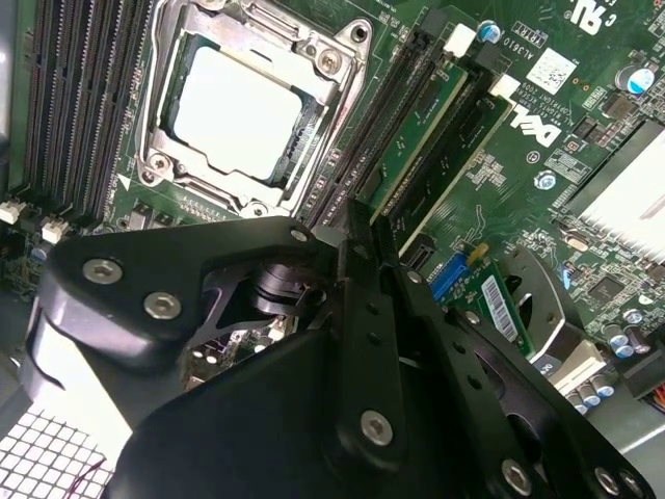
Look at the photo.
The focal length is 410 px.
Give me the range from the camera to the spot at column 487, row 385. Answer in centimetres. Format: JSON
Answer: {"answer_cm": 8.7}
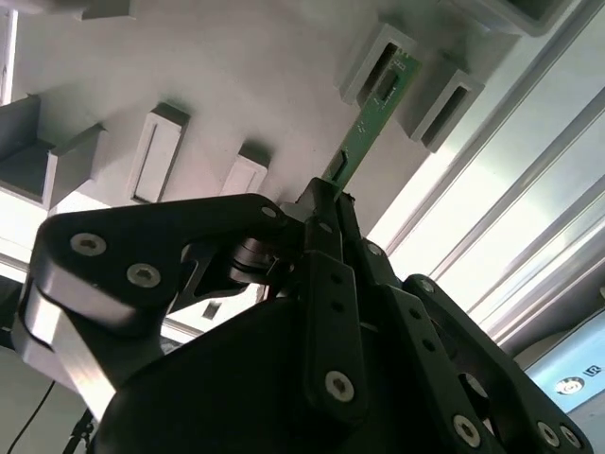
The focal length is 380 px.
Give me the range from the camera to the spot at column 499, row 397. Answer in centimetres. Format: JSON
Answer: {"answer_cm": 9.1}
